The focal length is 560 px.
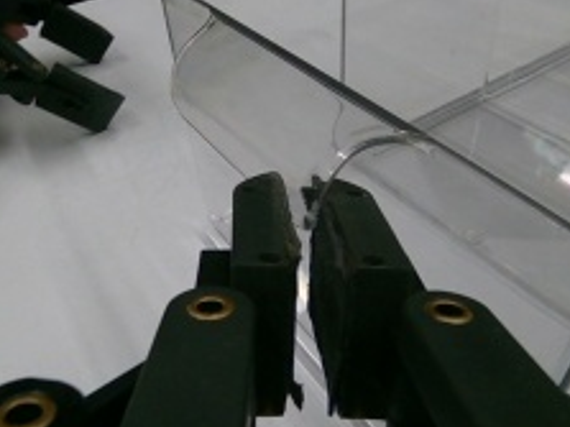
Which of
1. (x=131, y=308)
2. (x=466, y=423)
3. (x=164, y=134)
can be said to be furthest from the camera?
(x=164, y=134)

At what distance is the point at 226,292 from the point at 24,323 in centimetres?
15.5

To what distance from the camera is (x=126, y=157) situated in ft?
0.907

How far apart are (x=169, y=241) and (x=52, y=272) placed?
1.92 inches

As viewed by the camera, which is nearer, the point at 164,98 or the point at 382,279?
the point at 382,279

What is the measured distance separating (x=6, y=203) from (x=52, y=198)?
22 millimetres

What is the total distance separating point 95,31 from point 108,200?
147 millimetres

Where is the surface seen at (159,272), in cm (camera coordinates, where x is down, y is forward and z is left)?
(2.3, 21.8, 5.0)

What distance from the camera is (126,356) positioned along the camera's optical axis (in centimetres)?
18.9

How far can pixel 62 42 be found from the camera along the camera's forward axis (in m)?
0.339

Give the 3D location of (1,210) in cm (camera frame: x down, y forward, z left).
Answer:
(-0.1, 24.9, 13.2)

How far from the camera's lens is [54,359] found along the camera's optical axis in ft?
0.621

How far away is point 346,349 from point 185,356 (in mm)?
29

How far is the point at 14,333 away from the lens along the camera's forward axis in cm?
19.8

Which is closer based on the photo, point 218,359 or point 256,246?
point 218,359

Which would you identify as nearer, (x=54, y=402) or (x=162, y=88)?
(x=54, y=402)

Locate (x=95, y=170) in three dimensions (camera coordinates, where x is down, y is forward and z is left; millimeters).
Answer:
(-22, 269, 94)

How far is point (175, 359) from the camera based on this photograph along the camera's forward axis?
0.063m

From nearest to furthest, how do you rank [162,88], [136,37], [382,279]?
[382,279] < [162,88] < [136,37]

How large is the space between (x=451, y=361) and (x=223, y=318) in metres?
0.028

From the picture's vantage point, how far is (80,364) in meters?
0.187

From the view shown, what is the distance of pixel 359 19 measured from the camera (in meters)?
0.218

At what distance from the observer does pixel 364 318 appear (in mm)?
82
